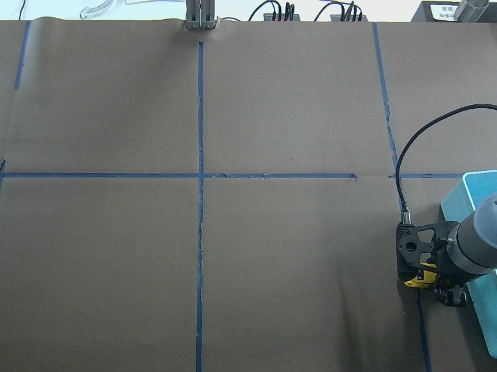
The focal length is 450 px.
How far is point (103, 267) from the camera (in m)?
0.829
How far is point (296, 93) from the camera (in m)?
0.974
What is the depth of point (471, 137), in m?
0.936
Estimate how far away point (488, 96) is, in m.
0.975
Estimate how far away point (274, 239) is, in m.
0.856
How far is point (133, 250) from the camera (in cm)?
84.7
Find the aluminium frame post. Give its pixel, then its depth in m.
(200, 15), 0.992 m
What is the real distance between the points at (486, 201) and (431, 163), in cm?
44.4
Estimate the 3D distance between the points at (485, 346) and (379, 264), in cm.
22.4
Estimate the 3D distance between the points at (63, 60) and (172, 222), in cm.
46.3
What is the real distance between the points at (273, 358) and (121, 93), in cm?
63.6
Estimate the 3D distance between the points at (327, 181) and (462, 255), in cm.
36.4
